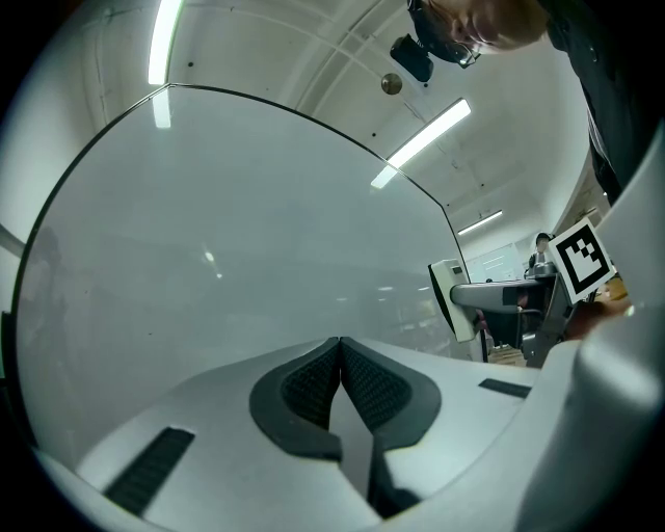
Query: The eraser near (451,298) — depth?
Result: 16 centimetres
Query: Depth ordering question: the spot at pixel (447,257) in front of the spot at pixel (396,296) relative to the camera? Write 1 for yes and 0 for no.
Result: 0
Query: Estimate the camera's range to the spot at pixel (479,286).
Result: 13 centimetres
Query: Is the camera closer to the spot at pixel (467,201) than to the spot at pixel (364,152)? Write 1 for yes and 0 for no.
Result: 0
